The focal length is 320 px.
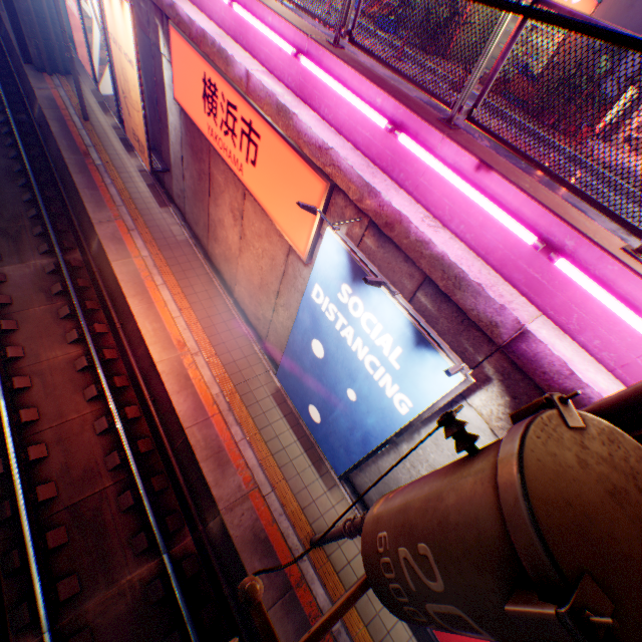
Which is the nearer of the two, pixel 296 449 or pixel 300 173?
pixel 300 173

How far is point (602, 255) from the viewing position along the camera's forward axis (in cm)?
298

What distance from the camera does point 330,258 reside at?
461 centimetres

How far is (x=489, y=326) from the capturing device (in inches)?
138

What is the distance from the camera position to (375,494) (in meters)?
6.97

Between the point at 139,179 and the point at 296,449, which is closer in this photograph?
the point at 296,449

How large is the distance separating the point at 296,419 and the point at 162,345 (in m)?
4.20

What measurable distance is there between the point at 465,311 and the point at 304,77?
465cm

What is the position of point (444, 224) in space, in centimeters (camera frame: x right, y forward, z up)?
(159, 412, 124)

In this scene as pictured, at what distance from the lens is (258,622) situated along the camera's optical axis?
2.02 metres

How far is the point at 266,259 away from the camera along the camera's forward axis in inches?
302

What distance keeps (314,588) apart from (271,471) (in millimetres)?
2380

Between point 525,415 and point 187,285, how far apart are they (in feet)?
33.9

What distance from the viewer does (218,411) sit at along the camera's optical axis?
813 cm

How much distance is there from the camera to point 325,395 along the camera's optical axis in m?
6.00

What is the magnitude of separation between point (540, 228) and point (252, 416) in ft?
23.8

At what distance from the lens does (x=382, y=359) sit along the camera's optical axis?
438cm

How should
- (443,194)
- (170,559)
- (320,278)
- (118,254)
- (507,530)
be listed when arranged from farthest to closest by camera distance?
(118,254), (170,559), (320,278), (443,194), (507,530)

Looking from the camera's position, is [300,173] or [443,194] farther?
[300,173]

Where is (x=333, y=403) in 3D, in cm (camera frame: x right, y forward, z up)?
(23, 585, -151)

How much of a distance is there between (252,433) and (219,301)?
4379mm

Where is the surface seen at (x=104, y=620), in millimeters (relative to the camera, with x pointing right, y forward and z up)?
(-4241, 6297, -5874)

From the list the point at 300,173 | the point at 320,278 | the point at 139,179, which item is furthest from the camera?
the point at 139,179
